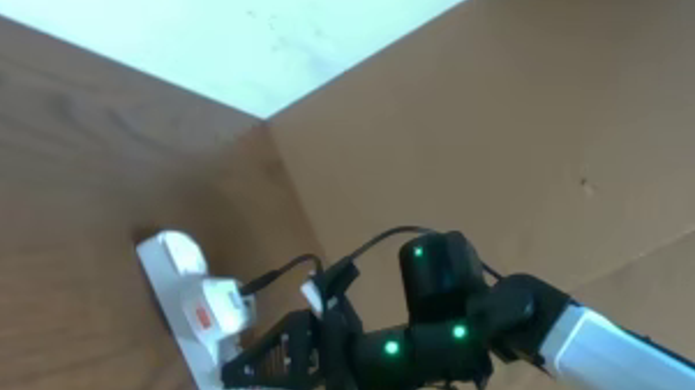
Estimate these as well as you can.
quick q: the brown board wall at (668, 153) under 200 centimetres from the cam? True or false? true
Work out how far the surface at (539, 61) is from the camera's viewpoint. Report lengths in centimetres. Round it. 97 centimetres
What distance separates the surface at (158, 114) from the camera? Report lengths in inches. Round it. 33 inches
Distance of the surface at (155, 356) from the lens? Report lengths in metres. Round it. 0.61 metres
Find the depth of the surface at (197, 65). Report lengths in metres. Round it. 0.90 metres
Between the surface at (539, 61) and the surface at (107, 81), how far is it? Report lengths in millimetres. 522 millimetres
